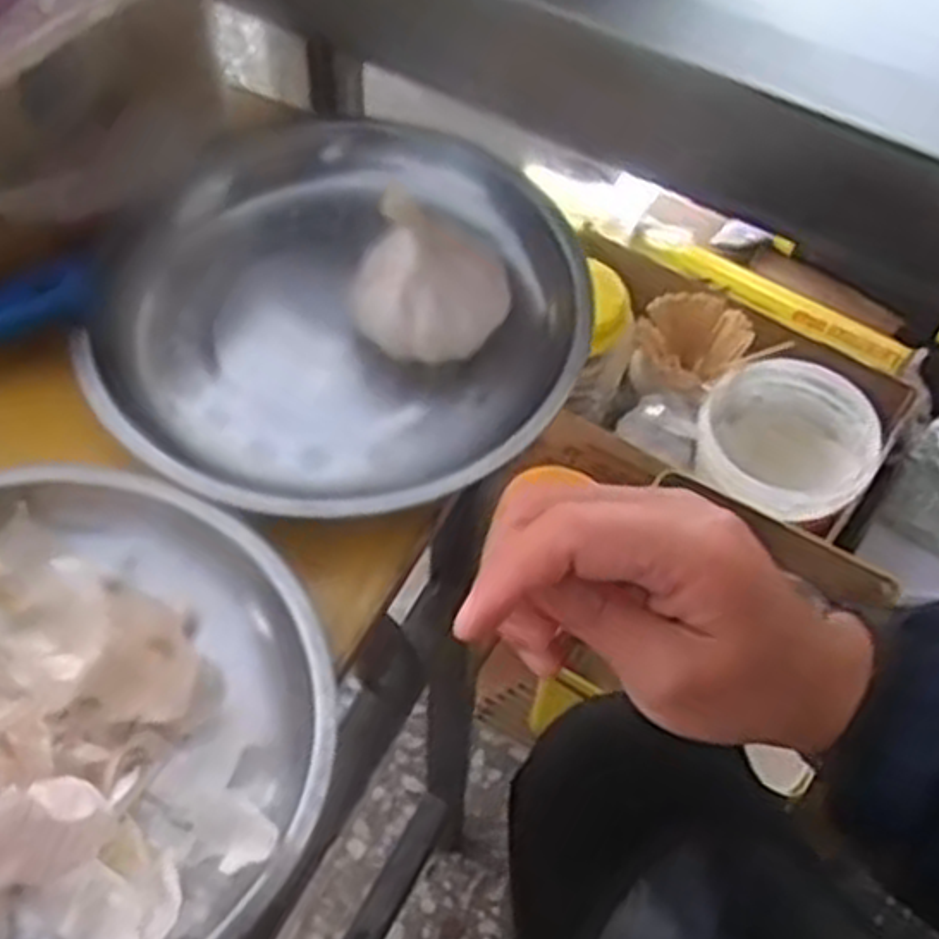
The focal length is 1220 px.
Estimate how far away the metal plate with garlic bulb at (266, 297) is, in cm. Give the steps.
Edges: (74, 332), (591, 332)
Physical size ≈ 18.7 cm
Size in pixels = 591 − 74 = 517 px
Distance from the camera = focal length × physical size ÷ size in pixels = 1220 × 18.7 ÷ 517 = 44.1 cm
